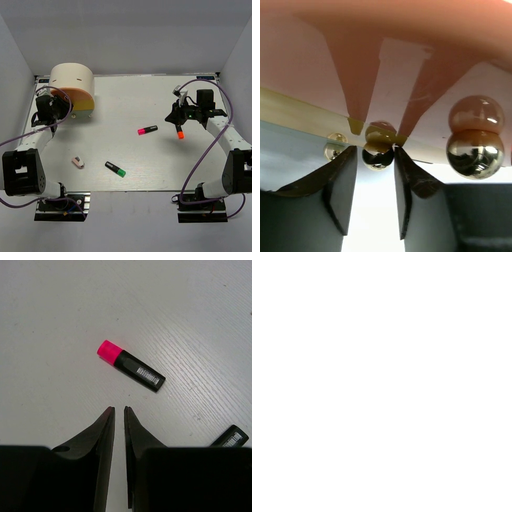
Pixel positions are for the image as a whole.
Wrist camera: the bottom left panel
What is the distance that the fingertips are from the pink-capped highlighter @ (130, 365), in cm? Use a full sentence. Distance from the claw tips to the pink-capped highlighter @ (130, 365) is estimated at 14.5cm.
